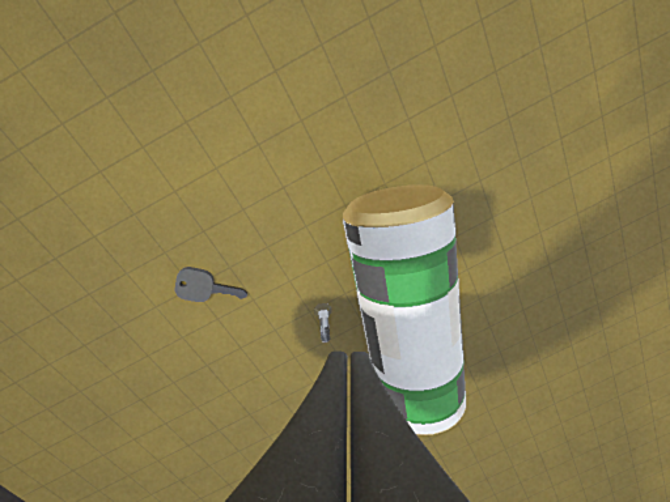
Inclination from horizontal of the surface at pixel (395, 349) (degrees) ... 35
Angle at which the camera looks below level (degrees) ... 68
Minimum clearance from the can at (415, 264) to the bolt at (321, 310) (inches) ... 0.8
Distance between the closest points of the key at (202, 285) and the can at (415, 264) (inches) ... 2.5
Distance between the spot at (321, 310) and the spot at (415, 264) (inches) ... 3.0
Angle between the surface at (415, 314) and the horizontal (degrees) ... 9
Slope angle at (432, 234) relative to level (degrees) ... 17
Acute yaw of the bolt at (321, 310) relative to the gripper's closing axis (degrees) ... 86
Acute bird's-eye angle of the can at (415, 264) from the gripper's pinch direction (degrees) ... 80
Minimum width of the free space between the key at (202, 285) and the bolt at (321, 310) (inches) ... 1.6
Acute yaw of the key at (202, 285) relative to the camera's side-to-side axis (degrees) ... 16
